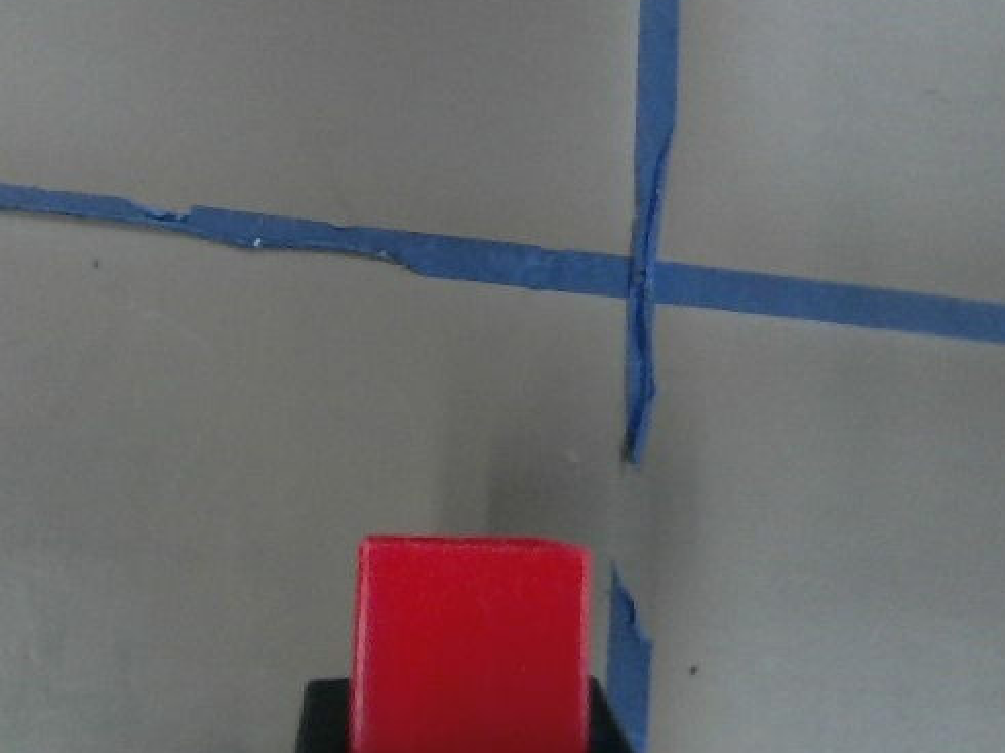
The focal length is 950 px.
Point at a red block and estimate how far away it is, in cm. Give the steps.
Pixel: (470, 626)
Edge pixels: (351, 712), (587, 712)
Size in pixels = 587 - 351 = 236 px
Real size ≈ 3.2 cm
Distance = focal length × real size / size in pixels = 950 × 3.2 / 236 = 12.9 cm
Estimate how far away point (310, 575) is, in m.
0.205
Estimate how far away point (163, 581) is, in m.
0.202
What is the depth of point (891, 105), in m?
0.235
